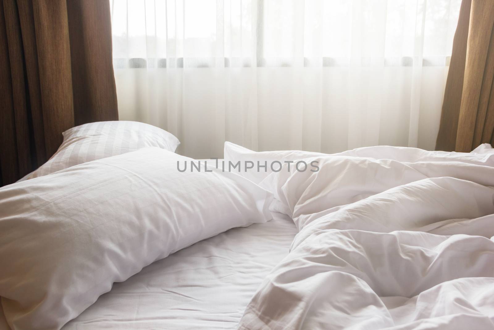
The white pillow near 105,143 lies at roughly 5 ft from the camera.
